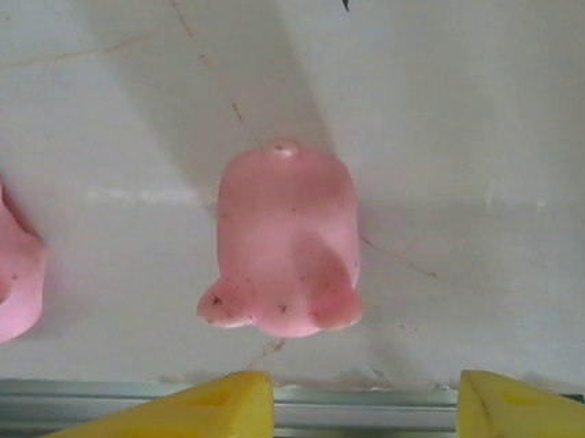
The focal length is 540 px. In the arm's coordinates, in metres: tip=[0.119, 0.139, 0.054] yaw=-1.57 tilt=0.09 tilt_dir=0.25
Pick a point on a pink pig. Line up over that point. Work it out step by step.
Pink pig: pixel (287, 247)
Spot straight below the gripper: (370, 275)
Offset right in the picture ≈ -0.016 m
Offset up in the picture ≈ 0.020 m
Picture right, in the arm's axes = (cos(yaw), sin(yaw)) = (cos(-1.57), sin(-1.57)) = (0.001, -1.000)
Picture up, in the arm's axes = (-sin(yaw), cos(yaw)) = (1.000, 0.001)
Move = offset right · picture right + offset up · picture up = -0.016 · (0.001, -1.000) + 0.020 · (1.000, 0.001) = (0.020, 0.016) m
Target = tip + move = (0.119, 0.139) + (0.020, 0.016) = (0.139, 0.155) m
Distance to move = √(0.020² + 0.016²) = 0.026 m
Lined up already (within 0.02 m)? 0.026 ≥ 0.02, so no
